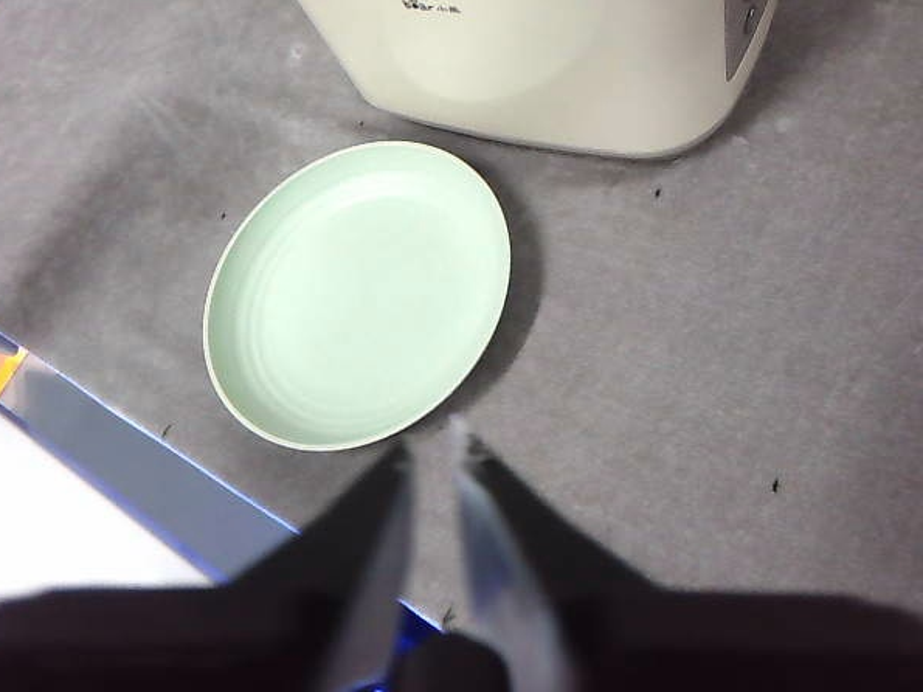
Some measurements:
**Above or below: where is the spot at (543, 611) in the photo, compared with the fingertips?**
below

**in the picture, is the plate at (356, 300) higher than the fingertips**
yes

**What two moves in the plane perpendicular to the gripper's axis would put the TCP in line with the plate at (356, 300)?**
50 millimetres left, then 73 millimetres down

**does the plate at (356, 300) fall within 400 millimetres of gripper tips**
yes

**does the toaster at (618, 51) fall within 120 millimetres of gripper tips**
no

